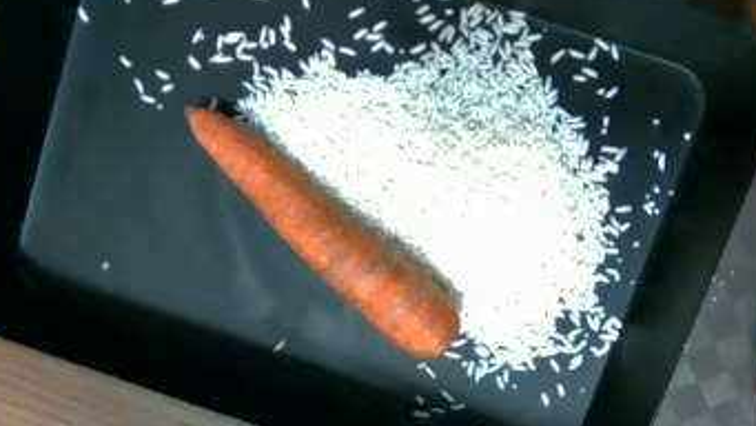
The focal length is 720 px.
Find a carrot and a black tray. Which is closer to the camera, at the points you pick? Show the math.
Carrot: at (373, 274), depth ≈ 26.6 cm
Black tray: at (136, 318), depth ≈ 30.4 cm
Compare the depths: 26.6 < 30.4
Closer to the camera: carrot
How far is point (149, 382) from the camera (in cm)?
28.0
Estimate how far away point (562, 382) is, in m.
0.291
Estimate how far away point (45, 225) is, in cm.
30.2
